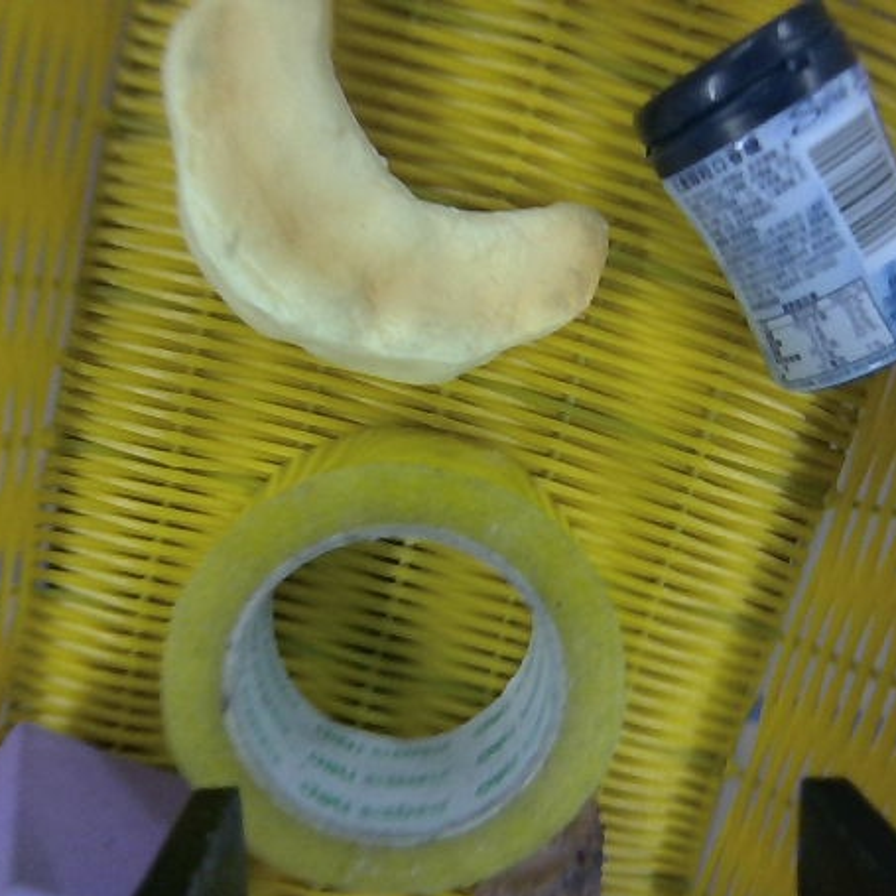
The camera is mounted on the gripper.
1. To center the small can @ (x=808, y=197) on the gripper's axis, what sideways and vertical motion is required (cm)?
right by 6.5 cm, up by 11.3 cm
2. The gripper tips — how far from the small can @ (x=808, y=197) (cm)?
about 13.9 cm
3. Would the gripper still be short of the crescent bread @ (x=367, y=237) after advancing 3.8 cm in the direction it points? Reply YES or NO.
YES
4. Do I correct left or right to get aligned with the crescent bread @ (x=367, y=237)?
left
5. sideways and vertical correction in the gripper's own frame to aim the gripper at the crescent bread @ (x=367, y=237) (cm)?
left by 3.1 cm, up by 10.7 cm
